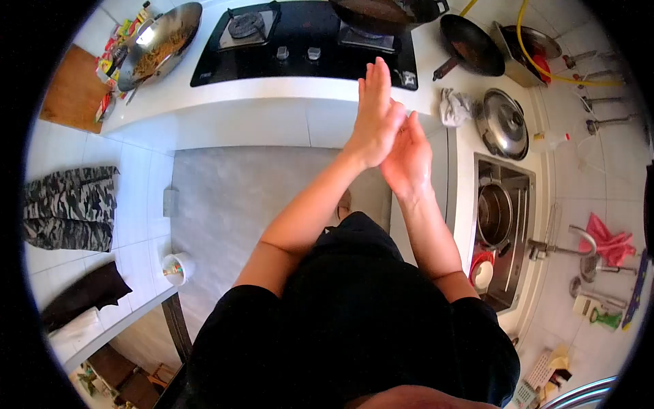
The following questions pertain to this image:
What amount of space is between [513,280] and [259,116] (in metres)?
1.60

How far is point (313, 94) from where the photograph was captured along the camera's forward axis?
51.2cm

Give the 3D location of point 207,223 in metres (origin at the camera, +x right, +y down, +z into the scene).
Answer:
(-0.941, 0.082, 1.241)

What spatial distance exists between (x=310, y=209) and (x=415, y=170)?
16.3cm

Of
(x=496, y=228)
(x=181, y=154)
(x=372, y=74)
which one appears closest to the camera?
(x=372, y=74)

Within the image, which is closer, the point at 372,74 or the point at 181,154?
the point at 372,74

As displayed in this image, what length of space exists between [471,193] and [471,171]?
70mm

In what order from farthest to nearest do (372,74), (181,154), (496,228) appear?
(181,154), (496,228), (372,74)

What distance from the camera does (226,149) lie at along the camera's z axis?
1.22 metres

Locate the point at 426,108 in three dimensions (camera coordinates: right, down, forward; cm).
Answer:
(26.2, -32.3, 55.3)

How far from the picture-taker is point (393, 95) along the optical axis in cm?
54.5

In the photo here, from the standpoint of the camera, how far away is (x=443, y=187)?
0.66 meters

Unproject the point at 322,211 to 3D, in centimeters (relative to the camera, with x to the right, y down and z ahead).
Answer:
(-2.9, -0.1, 32.2)

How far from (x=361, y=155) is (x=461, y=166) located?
0.48 m

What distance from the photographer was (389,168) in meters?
0.29

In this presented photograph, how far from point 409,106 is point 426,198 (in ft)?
1.35

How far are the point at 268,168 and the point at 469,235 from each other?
1.16m

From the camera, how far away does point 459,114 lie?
0.52 metres

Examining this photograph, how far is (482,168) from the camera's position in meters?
0.69

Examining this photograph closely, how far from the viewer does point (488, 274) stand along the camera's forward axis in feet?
2.53

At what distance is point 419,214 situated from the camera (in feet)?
0.96

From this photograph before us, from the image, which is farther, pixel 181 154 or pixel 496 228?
pixel 181 154
